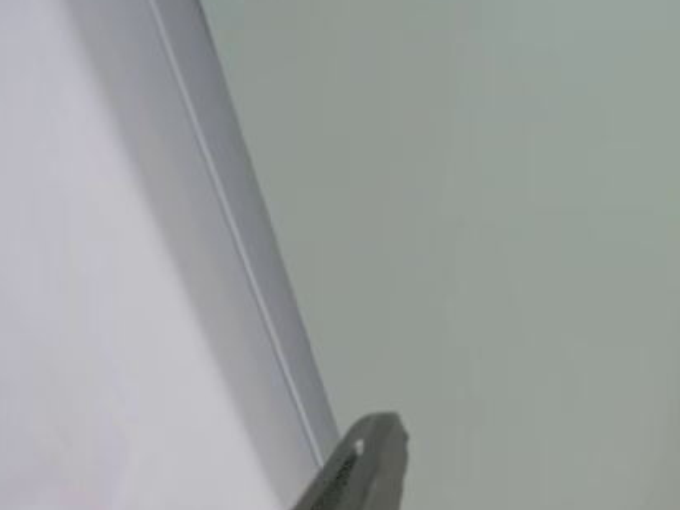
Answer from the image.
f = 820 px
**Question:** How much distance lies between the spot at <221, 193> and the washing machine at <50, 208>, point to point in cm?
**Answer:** 5.9

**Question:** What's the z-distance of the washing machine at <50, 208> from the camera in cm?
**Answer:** 33.2

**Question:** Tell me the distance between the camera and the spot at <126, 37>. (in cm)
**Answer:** 30.4

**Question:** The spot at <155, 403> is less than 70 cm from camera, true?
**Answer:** Yes

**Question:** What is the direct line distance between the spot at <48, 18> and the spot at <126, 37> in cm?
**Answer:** 2.2

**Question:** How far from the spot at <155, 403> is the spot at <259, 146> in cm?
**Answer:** 12.7

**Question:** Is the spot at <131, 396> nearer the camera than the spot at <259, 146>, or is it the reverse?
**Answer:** spot at <259, 146>

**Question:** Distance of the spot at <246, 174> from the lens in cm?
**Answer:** 33.6

